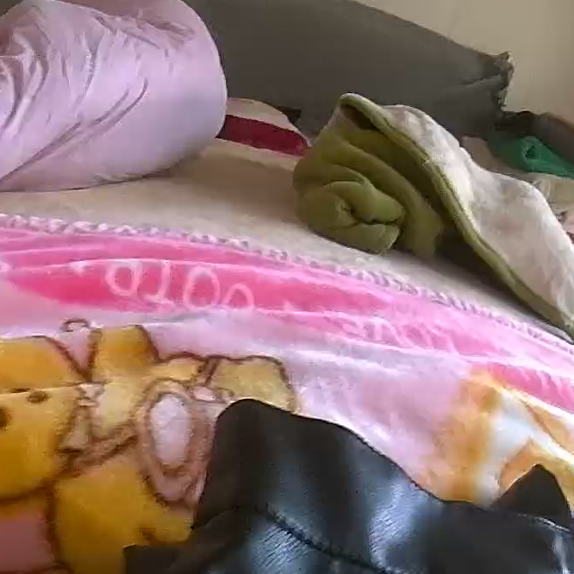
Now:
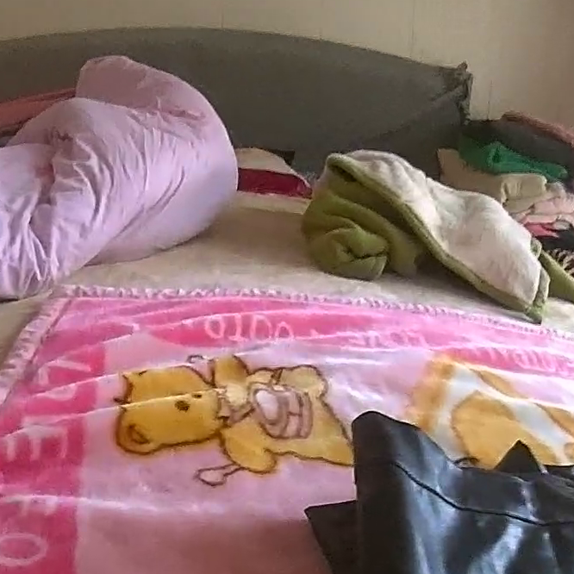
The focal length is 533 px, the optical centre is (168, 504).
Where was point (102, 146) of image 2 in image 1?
[44, 41]
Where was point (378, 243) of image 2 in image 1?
[392, 208]
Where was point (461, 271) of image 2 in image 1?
[494, 262]
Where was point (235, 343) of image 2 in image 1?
[153, 306]
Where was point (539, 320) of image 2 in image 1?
out of view
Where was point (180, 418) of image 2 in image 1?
out of view
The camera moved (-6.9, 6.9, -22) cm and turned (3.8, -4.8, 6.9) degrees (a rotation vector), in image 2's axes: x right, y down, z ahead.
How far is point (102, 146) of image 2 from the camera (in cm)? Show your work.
In image 1: (44, 41)
Lens distortion: too large to triangulate
Depth by eye ≈ 72.2 cm
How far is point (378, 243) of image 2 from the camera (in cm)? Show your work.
In image 1: (392, 208)
Lens distortion: too large to triangulate
Depth by eye ≈ 79.6 cm
